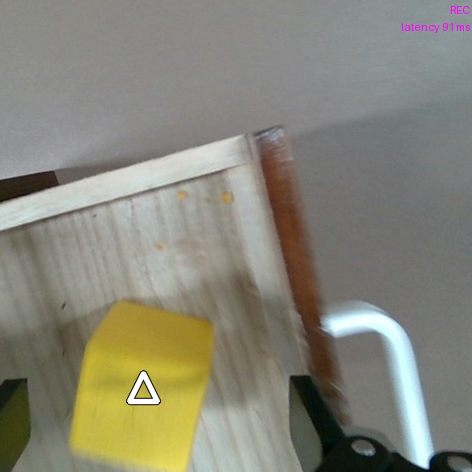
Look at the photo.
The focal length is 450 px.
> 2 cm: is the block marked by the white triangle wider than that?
Yes.
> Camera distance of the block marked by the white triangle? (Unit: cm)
That's 14.8 cm.
